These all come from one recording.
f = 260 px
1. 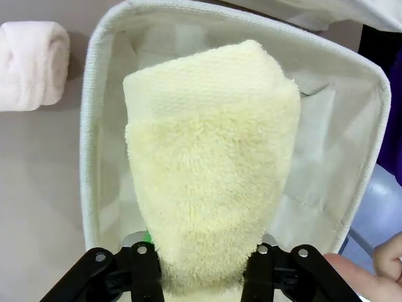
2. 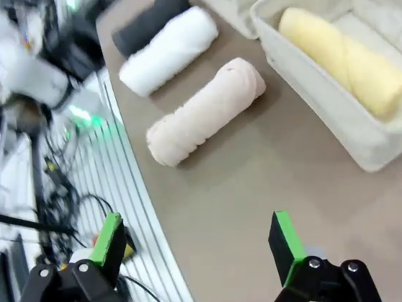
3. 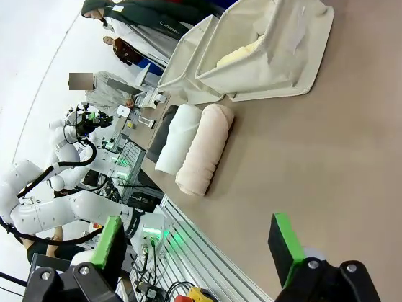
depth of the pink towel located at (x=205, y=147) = 57cm
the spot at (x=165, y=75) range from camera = 91cm
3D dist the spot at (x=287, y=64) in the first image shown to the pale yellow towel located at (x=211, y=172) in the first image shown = 16cm
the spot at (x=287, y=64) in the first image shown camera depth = 21cm
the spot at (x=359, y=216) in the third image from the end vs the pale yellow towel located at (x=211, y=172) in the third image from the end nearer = the pale yellow towel located at (x=211, y=172) in the third image from the end
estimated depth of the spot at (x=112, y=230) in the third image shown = 12cm
